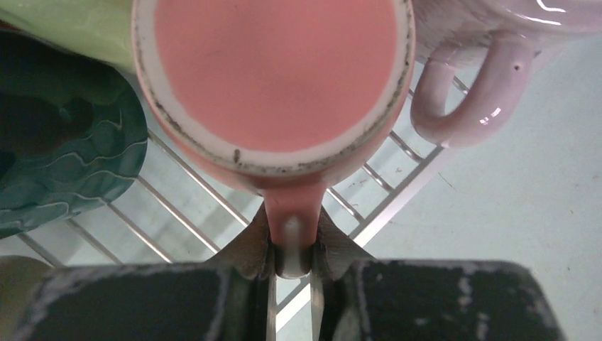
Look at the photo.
**Question:** Not the pixel distance, the real one: how far is the spot at pixel (192,78) from the spot at pixel (449,119)? Give it in cm.
**Answer:** 9.6 centimeters

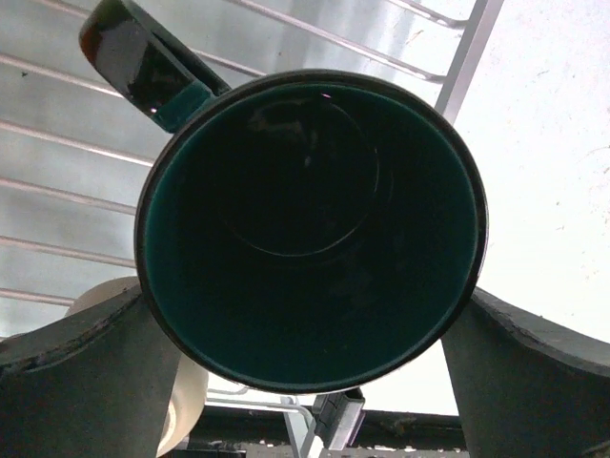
**Question:** Not the pixel distance, the real one: how far is the spot at pixel (364,204) from the spot at pixel (349,149)? Give it in cm.
**Answer:** 2.2 centimeters

